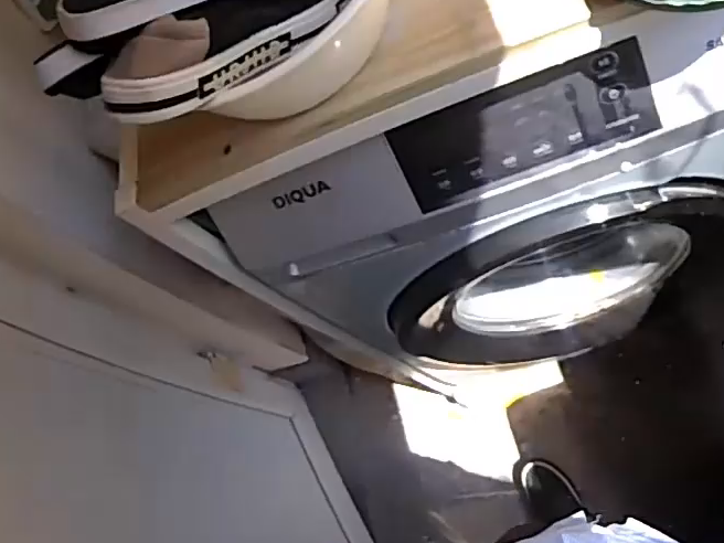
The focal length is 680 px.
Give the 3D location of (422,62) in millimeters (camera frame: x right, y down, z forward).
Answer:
(45, -162, 510)

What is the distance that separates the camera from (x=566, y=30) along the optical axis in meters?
0.475

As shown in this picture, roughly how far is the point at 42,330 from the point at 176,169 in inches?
18.40

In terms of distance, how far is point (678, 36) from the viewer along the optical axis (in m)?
0.504

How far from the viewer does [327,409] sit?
5.048 feet

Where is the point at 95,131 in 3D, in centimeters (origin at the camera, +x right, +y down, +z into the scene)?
(-41.0, -19.6, 95.8)

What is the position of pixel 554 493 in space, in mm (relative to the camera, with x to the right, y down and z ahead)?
(356, 441, 1243)

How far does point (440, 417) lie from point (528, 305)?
1.761 ft

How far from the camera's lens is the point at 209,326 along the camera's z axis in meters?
1.261

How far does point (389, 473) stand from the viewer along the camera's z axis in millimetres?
1436

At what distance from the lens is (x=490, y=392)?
1.366 m

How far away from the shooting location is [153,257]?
1.139m

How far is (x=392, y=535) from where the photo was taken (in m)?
1.359

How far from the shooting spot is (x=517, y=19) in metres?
0.482
